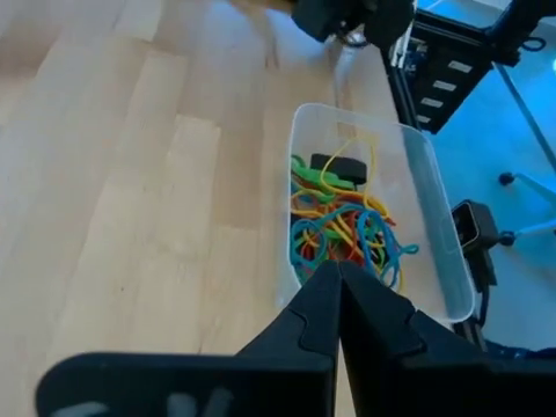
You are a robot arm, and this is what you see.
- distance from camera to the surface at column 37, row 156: 330 millimetres
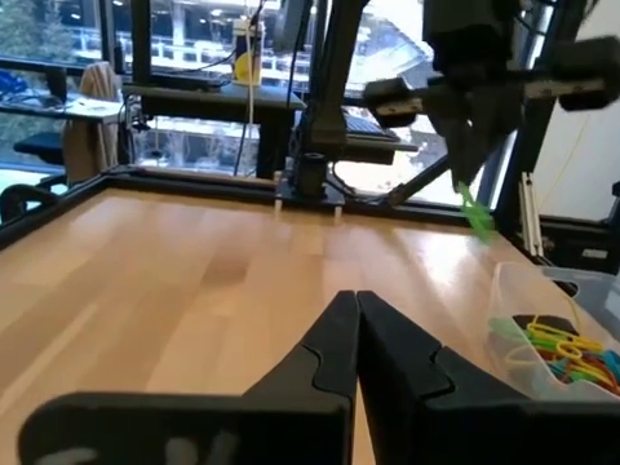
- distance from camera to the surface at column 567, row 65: 280 millimetres
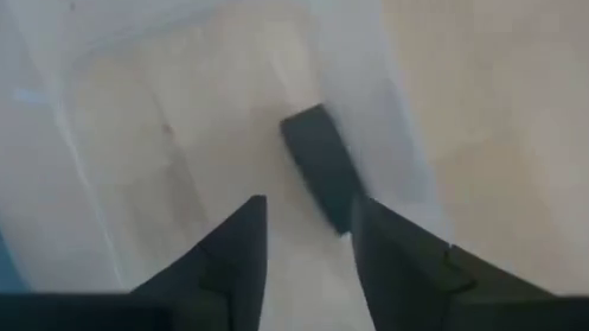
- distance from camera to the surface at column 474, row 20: 172 millimetres
